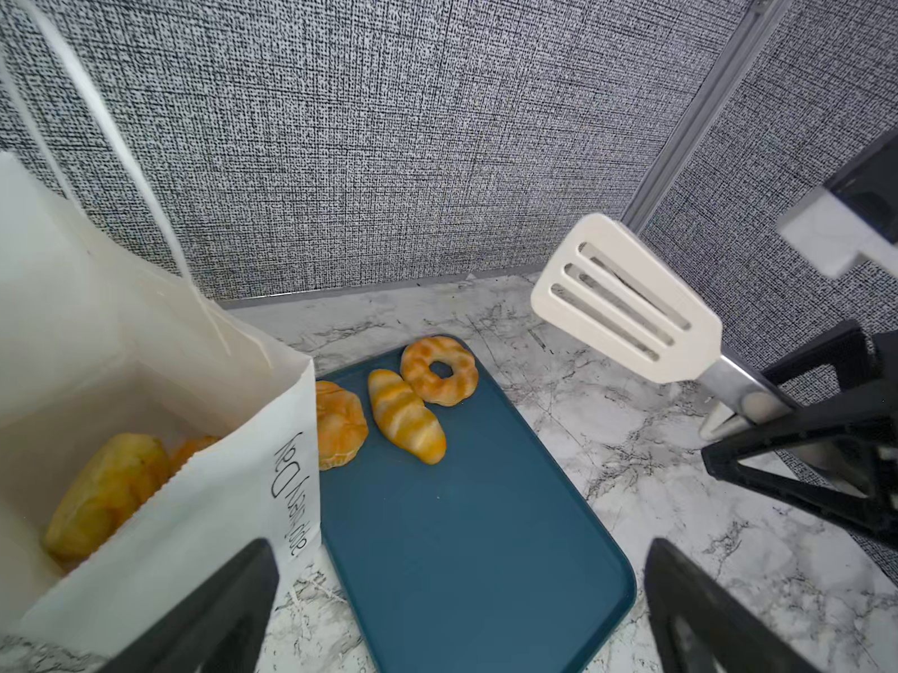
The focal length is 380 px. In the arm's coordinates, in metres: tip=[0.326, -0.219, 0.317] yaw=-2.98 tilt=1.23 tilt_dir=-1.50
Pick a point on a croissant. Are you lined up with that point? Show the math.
Croissant: at (408, 424)
Going straight down, the gripper lands at: (361, 670)
Offset right in the image ≈ 0.017 m
Offset up in the image ≈ 0.199 m
Image right, in the arm's axes = (cos(yaw), sin(yaw)) = (cos(-2.98), sin(-2.98)) = (-0.987, -0.161)
Image up, in the arm's axes = (-sin(yaw), cos(yaw)) = (0.161, -0.987)
Move = offset right * image right + offset up * image up = 0.017 * (-0.987, -0.161) + 0.199 * (0.161, -0.987) = (0.015, -0.199) m
Goal = tip + move = (0.326, -0.219) + (0.015, -0.199) = (0.341, -0.418) m
Length of the move = sqrt(0.015^2 + (-0.199)^2) = 0.200 m
Lined up (within 0.02 m)? 0.200 >= 0.02, so no
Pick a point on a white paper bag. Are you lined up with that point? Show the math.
White paper bag: at (64, 346)
Going straight down, the gripper lands at: (361, 670)
Offset right in the image ≈ -0.242 m
Offset up in the image ≈ 0.154 m
Image right, in the arm's axes = (cos(yaw), sin(yaw)) = (cos(-2.98), sin(-2.98)) = (-0.987, -0.161)
Image up, in the arm's axes = (-sin(yaw), cos(yaw)) = (0.161, -0.987)
Move = offset right * image right + offset up * image up = -0.242 * (-0.987, -0.161) + 0.154 * (0.161, -0.987) = (0.264, -0.113) m
Goal = tip + move = (0.326, -0.219) + (0.264, -0.113) = (0.590, -0.332) m
Length of the move = sqrt(0.264^2 + (-0.113)^2) = 0.287 m
Lined up (within 0.02 m)? 0.287 >= 0.02, so no
